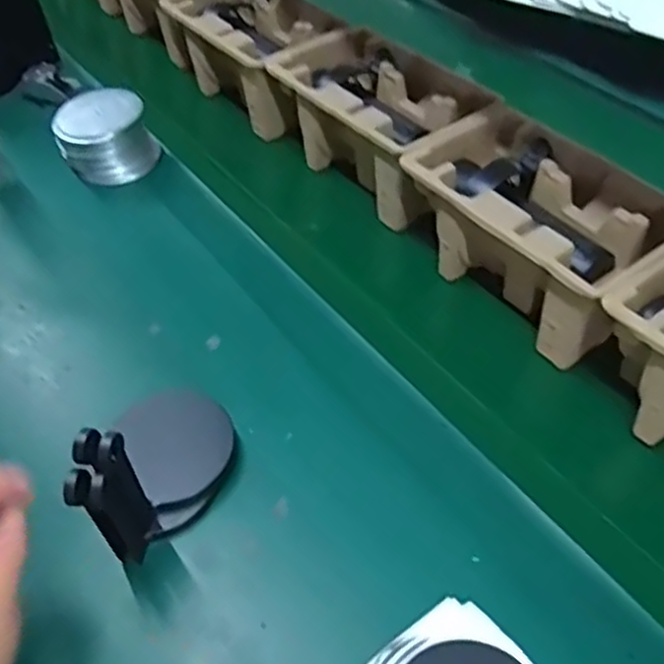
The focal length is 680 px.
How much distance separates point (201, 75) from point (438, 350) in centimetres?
49.3

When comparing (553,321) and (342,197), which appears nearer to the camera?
(553,321)

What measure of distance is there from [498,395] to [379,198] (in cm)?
23.3

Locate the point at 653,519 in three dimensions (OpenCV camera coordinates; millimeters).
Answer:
(272, 159, 577)

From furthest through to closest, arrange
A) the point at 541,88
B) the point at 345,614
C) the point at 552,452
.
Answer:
the point at 541,88 > the point at 552,452 > the point at 345,614

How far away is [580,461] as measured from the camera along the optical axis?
60.9 cm

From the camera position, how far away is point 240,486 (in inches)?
20.02

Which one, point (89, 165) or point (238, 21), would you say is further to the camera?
point (238, 21)

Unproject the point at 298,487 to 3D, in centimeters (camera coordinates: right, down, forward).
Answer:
(-2.5, 11.8, 51.9)

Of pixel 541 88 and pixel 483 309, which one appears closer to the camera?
pixel 483 309

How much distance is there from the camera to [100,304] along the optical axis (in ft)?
2.07

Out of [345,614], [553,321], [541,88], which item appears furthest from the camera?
[541,88]

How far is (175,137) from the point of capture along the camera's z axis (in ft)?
3.44

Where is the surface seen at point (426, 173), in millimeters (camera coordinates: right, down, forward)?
(84, -141, 607)

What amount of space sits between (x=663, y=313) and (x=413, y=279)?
271mm

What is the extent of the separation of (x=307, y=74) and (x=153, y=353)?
0.35 m

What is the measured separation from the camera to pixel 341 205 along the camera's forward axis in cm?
74.6

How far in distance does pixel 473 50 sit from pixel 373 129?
591 mm

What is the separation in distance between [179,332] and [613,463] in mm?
400

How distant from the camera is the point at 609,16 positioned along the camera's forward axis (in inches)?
34.17

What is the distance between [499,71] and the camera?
111.2cm

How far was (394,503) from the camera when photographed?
1.746 feet

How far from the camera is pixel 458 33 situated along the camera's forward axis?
45.45 inches
